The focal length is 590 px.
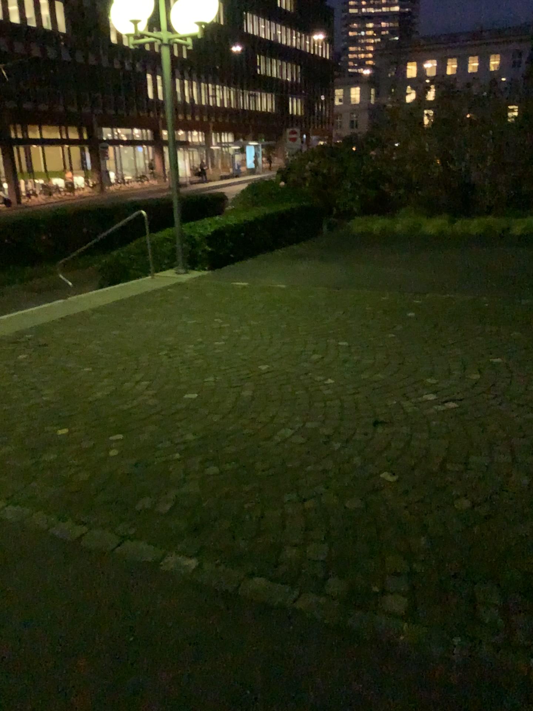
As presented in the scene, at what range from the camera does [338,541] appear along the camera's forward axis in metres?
2.49

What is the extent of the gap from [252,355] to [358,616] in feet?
9.97

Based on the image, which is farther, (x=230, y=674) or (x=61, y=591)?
(x=61, y=591)

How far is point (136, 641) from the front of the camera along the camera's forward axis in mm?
1991

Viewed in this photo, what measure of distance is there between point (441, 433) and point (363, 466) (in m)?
0.62

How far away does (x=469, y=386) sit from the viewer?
13.4 ft

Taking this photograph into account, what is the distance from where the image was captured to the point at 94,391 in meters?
4.31

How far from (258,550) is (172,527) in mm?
425

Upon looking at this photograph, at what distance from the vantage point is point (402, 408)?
379cm

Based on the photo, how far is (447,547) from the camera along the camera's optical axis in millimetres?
2416

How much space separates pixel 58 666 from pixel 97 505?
0.97 metres

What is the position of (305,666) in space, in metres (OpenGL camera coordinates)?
(0.13, -1.01, -1.87)

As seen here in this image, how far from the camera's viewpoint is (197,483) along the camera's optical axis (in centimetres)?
300

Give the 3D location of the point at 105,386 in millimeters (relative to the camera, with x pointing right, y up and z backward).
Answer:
(-1193, -286, -4414)

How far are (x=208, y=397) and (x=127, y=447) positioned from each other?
0.83m

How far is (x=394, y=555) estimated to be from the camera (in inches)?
93.8

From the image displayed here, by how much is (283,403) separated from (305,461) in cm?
83

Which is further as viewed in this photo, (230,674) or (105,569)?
(105,569)

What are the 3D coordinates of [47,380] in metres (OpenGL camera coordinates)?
(-1.70, -0.26, -4.61)

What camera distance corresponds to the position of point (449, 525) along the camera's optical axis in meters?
2.55
